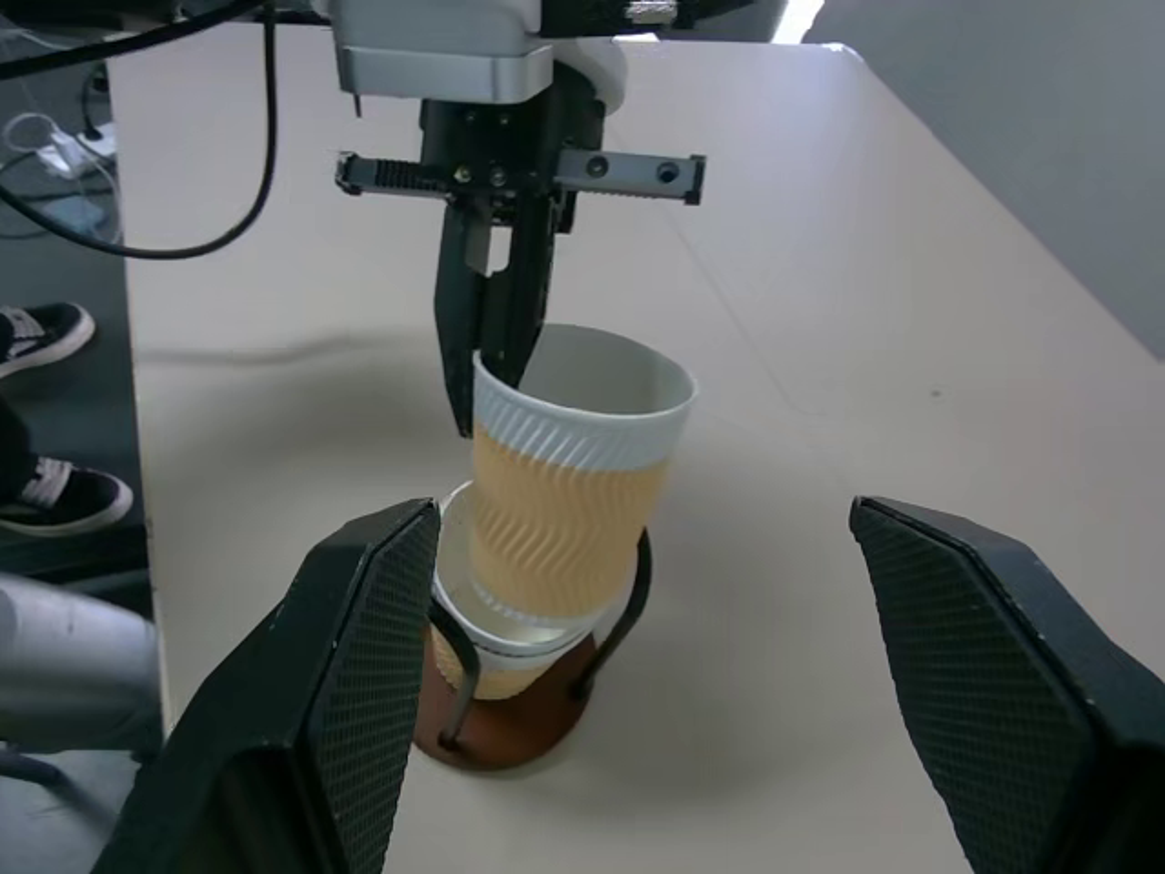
To grasp the paper cup at (572, 445), the gripper must open about 6.0 cm.
In this image, the depth of the paper cup at (572, 445) is roughly 20.0 cm.
